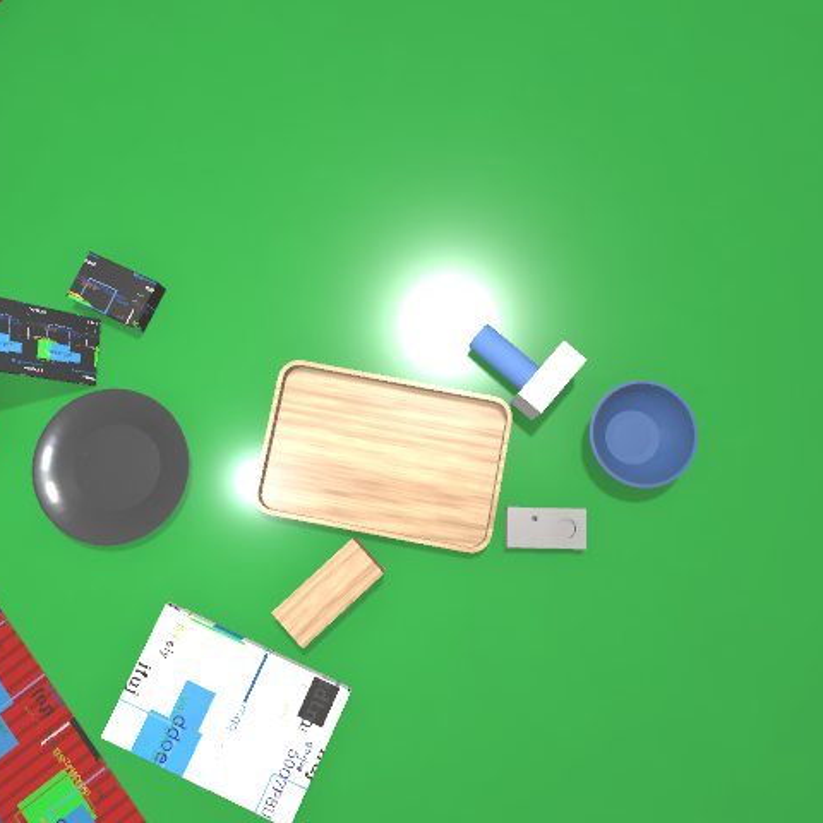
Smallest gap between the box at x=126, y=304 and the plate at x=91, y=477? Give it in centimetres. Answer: 5.9 cm.
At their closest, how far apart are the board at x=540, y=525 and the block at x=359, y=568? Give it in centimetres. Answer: 11.5 cm.
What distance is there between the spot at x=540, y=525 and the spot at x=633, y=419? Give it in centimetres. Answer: 13.8 cm.
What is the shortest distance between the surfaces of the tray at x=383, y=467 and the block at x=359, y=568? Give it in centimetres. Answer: 0.6 cm.
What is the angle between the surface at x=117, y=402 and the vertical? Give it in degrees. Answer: 64°.
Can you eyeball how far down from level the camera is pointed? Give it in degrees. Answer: 83°.
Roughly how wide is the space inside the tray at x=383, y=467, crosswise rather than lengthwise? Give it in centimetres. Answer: 13.9 cm.
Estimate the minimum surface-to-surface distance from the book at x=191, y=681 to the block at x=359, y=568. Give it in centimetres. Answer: 2.2 cm.
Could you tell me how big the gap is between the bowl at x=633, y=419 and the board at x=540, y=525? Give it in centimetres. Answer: 3.9 cm.
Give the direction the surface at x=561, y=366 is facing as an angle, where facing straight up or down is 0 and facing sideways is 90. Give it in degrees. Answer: 0°.
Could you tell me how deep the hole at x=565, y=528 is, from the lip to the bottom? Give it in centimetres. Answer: 0.5 cm.
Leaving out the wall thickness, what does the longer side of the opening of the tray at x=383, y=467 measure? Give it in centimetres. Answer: 21.6 cm.
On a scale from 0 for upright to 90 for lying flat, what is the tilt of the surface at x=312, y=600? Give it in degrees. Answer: 90°.
